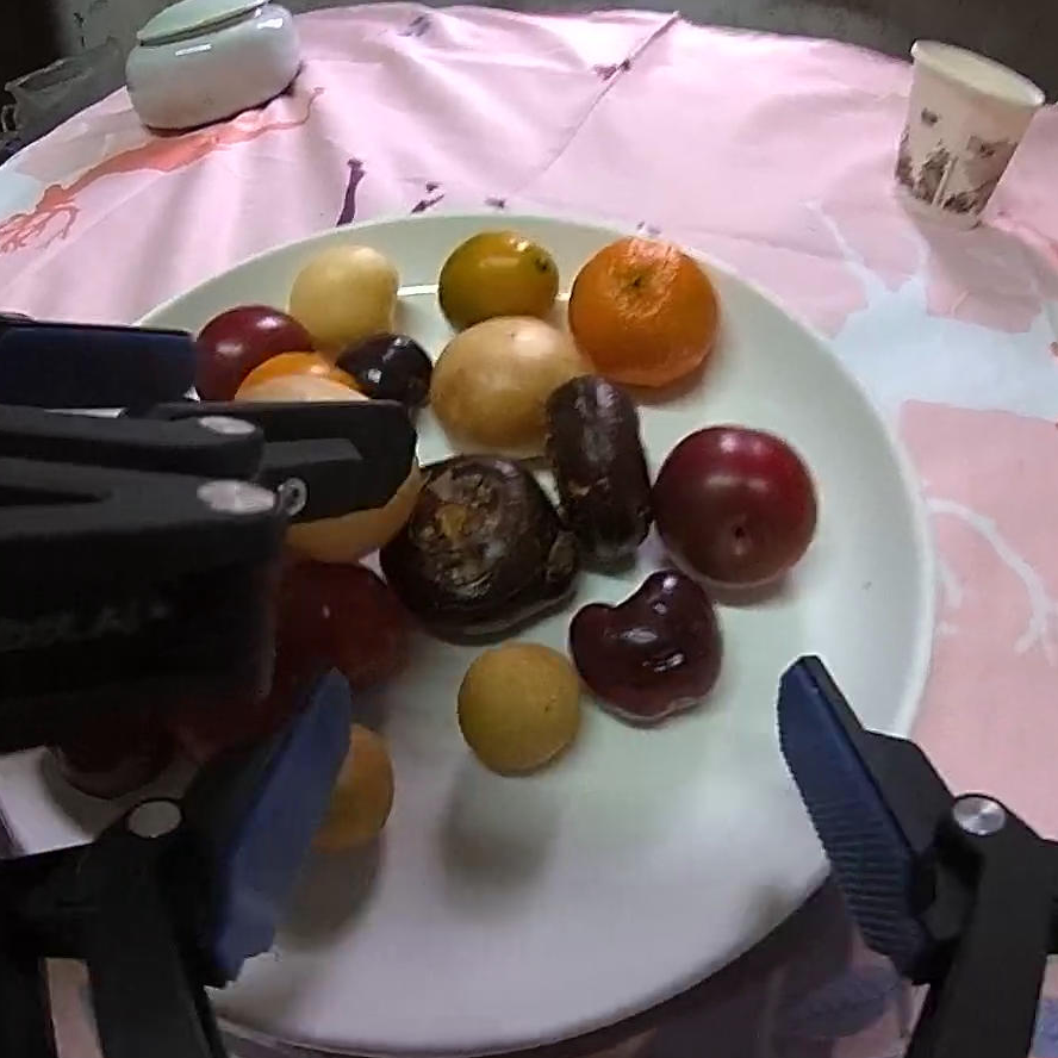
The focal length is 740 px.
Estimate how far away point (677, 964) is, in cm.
10.4
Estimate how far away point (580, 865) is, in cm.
14.0
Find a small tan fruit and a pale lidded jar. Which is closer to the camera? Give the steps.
Small tan fruit: pixel (520, 705), depth ≈ 14.5 cm
Pale lidded jar: pixel (210, 56), depth ≈ 40.2 cm
Depths: 14.5 < 40.2
Closer to the camera: small tan fruit
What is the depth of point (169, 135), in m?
0.44
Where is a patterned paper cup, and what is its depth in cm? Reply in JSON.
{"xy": [960, 139], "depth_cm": 29.1}
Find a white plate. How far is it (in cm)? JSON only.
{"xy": [865, 467], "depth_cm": 18.5}
